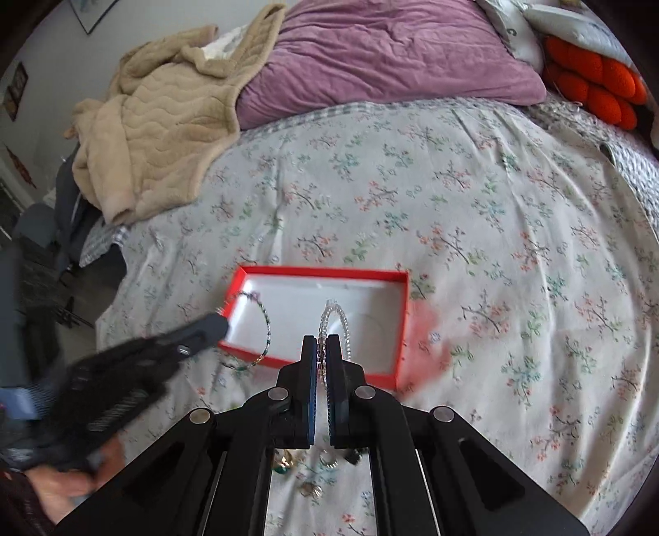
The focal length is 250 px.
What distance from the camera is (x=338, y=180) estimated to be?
357 millimetres

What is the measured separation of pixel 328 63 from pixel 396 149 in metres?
0.338

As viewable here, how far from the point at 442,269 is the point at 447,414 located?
8.67 inches

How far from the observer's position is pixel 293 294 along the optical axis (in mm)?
258

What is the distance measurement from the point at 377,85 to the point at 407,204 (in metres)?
0.358

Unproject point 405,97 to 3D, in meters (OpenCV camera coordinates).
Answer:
(0.186, -0.405, 0.438)

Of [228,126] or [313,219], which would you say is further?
[228,126]

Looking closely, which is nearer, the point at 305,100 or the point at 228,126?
the point at 305,100

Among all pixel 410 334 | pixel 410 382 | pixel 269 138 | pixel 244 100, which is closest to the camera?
pixel 410 382

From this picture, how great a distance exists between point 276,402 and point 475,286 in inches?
9.46

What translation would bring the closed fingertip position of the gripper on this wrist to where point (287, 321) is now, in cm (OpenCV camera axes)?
(-3.6, 0.5, 11.6)

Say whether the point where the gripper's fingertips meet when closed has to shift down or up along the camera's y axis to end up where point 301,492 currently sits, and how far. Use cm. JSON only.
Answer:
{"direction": "down", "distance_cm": 16.5}

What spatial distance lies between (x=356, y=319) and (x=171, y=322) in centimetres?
28.6

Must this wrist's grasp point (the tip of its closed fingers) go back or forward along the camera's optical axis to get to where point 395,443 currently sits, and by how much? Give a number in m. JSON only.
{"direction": "back", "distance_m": 0.076}

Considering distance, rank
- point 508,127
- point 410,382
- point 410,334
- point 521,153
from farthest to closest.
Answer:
point 508,127
point 521,153
point 410,334
point 410,382

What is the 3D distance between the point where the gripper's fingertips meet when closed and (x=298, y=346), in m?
0.104

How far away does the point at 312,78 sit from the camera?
45.8 cm

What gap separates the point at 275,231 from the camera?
1.167ft

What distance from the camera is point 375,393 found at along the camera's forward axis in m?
0.075

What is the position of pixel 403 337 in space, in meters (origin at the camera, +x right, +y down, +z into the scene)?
(0.061, 0.044, 0.181)

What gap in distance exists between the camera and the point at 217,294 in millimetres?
333

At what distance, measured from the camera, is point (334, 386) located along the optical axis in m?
0.080

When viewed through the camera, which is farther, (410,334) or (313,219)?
(313,219)

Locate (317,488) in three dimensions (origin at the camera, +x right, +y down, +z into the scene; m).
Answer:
(-0.005, 0.195, 0.177)

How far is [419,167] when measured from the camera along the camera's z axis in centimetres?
32.3

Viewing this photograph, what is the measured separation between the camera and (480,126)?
0.308m

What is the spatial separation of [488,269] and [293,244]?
24.6 centimetres
